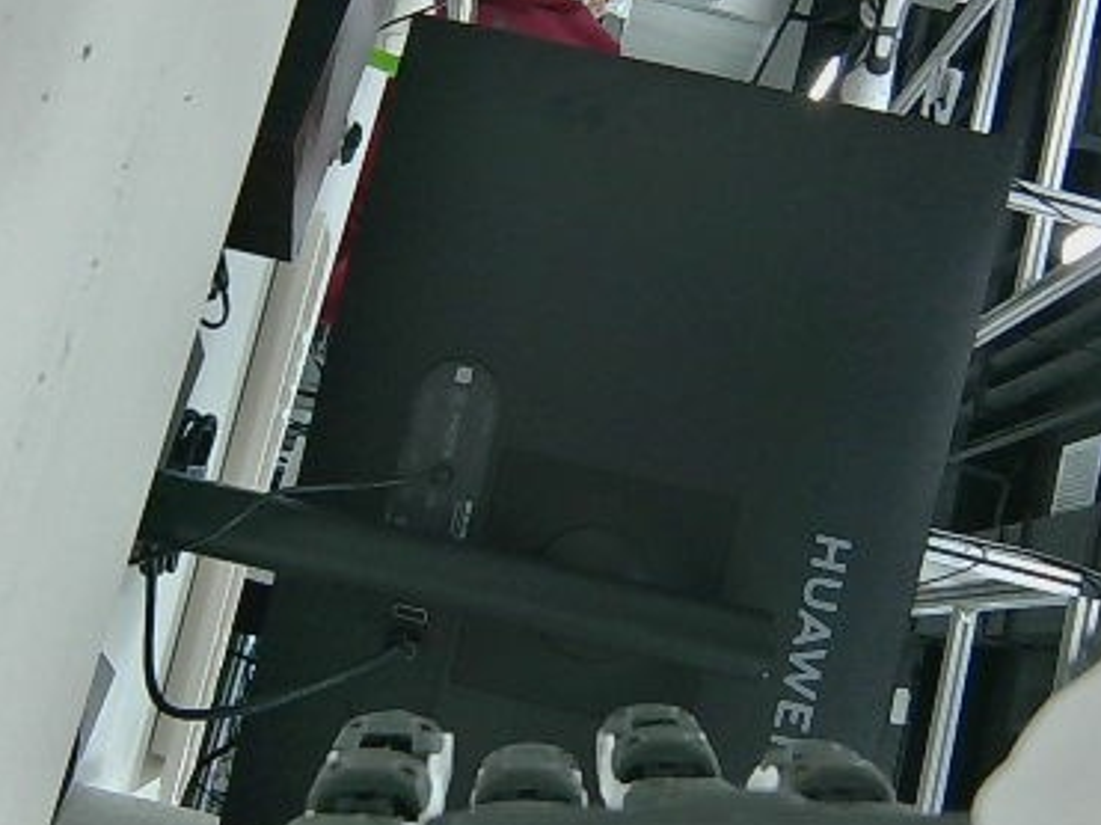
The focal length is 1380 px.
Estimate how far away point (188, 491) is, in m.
0.623
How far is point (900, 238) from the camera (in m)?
0.678
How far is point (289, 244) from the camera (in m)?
0.671
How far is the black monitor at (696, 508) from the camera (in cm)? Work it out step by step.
Actual size ≈ 30.8 cm
Edge pixels: (314, 423), (919, 559)
Size in pixels = √((919 − 314)² + (559 − 423)²) = 620 px
Depth = focal length × actual size / size in pixels = 1380 × 30.8 / 620 = 68.6 cm
